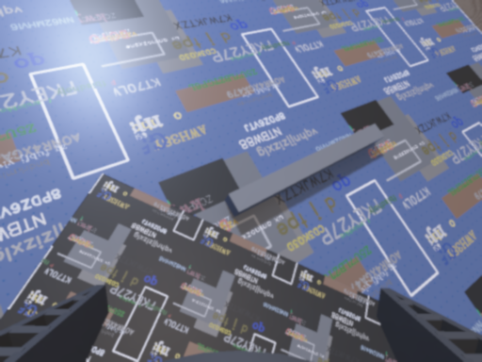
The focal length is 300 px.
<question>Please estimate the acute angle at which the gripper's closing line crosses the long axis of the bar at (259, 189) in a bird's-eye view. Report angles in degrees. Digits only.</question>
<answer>32</answer>
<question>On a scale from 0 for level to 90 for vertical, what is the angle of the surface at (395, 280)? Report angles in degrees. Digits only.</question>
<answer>0</answer>
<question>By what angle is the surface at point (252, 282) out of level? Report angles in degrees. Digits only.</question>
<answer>0</answer>
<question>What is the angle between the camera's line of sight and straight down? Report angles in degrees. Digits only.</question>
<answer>28</answer>
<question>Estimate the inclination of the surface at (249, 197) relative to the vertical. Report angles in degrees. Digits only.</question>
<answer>90</answer>
